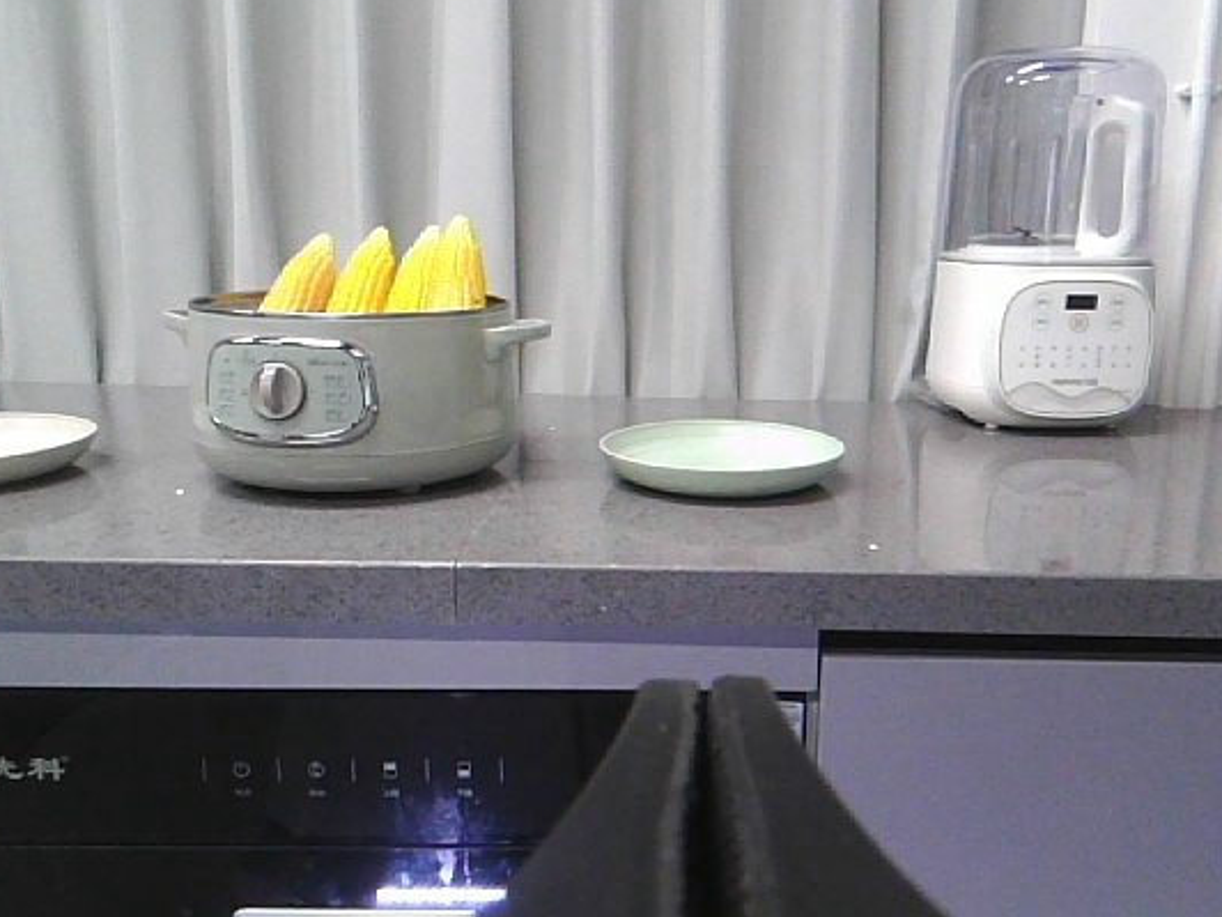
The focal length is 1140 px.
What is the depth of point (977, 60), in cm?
123.1
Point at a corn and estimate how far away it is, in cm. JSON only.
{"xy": [389, 270], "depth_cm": 97.0}
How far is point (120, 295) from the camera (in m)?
1.30
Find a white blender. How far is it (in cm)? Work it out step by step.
Pixel: (1050, 249)
Edge pixels: (1033, 426), (1050, 51)
Size in pixels = sqrt((1050 - 1033)^2 + (426 - 51)^2) = 375 px
Real size ≈ 35.8 cm
Distance = focal length * real size / size in pixels = 1140 * 35.8 / 375 = 108.8 cm
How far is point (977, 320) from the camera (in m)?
1.12
